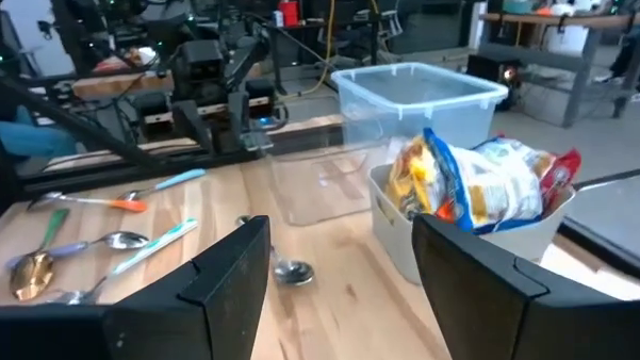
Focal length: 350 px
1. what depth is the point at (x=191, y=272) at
6.8 centimetres
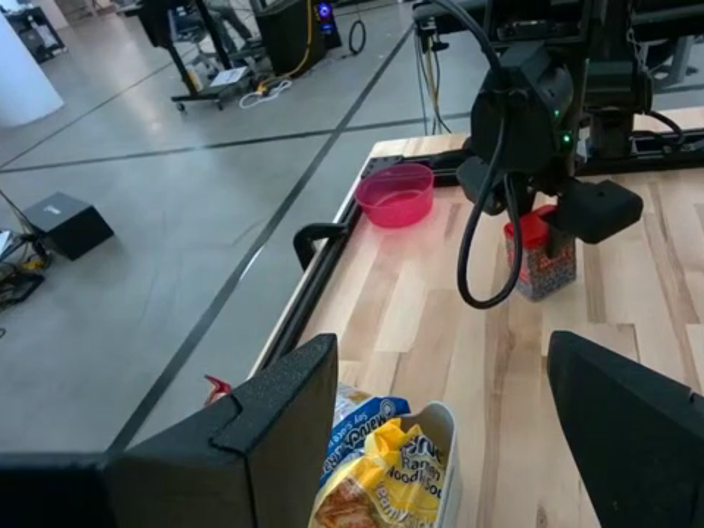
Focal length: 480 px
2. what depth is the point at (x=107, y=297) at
239.7 centimetres
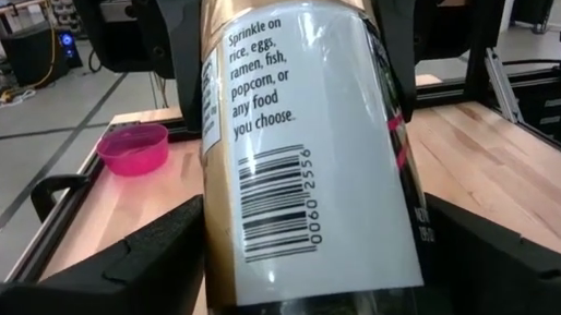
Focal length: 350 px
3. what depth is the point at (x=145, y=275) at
6.5 centimetres
